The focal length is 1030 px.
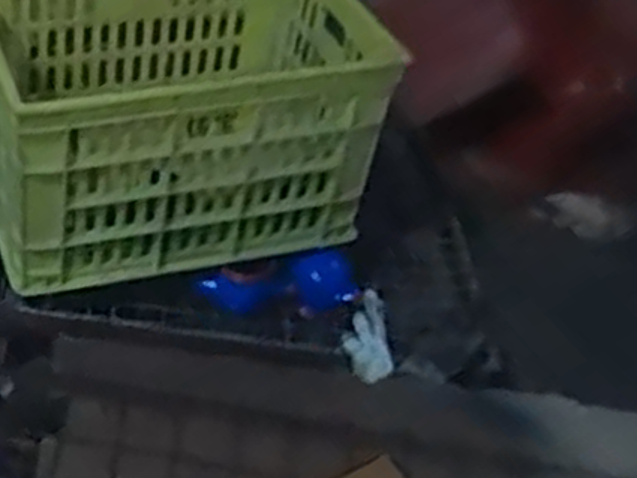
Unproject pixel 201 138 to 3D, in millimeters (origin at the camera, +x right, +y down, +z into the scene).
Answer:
(-136, -118, 1208)

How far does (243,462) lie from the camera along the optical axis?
2.641ft

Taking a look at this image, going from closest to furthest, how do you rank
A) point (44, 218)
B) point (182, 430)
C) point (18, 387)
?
1. point (182, 430)
2. point (44, 218)
3. point (18, 387)

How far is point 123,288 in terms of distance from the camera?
1376mm

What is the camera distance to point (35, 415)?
1.289 metres

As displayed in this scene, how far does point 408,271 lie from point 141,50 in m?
0.506

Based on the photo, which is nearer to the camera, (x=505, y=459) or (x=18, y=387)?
(x=505, y=459)

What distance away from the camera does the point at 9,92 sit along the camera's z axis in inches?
43.29

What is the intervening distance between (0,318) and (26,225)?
0.698 feet

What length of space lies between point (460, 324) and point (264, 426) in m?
0.725

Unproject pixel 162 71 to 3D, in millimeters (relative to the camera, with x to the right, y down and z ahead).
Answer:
(-226, -247, 1495)

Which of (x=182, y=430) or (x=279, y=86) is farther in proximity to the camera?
(x=279, y=86)

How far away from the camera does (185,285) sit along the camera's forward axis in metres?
1.388

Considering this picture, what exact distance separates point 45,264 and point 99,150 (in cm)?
16.4

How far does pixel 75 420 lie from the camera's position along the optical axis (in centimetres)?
78.6

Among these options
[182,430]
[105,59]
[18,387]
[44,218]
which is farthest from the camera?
[105,59]

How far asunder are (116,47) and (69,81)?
0.084 m

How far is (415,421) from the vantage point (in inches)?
34.67

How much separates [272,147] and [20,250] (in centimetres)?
34.2

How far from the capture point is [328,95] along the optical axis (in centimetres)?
129.1

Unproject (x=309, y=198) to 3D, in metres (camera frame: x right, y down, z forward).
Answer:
(-0.014, -0.053, 1.366)

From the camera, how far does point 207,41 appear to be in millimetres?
1498

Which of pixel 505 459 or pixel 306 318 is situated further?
pixel 306 318
